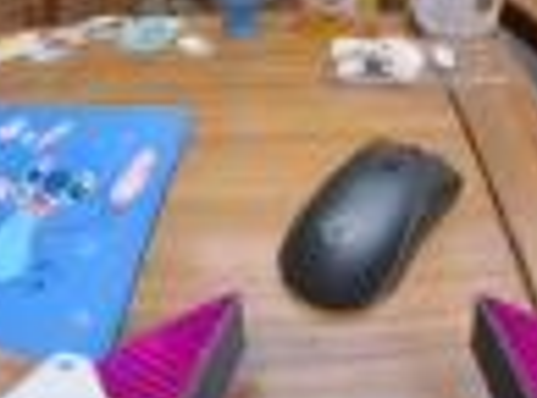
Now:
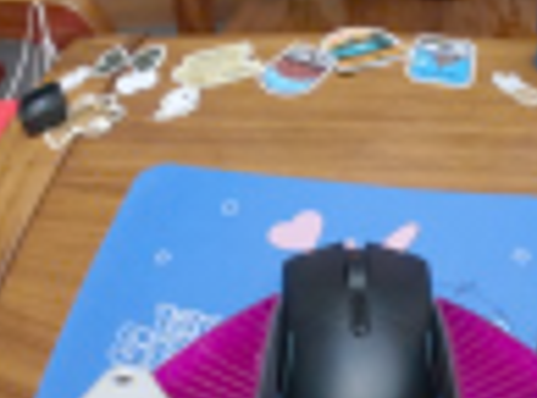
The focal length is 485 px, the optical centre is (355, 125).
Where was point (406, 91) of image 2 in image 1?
[115, 52]
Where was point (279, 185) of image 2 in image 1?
[12, 107]
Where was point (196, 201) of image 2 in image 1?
out of view
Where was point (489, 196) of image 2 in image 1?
[126, 106]
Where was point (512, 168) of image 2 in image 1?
[155, 92]
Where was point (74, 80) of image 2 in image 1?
out of view
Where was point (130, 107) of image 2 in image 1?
out of view
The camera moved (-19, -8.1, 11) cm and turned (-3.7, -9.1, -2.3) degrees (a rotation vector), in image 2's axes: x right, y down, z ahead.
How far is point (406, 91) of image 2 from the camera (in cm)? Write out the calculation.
Match in image 1: (115, 52)
Lens distortion: too large to triangulate
Estimated depth ≈ 32.8 cm
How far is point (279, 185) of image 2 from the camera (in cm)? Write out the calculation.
Match in image 1: (12, 107)
Lens distortion: too large to triangulate
Estimated depth ≈ 26.3 cm
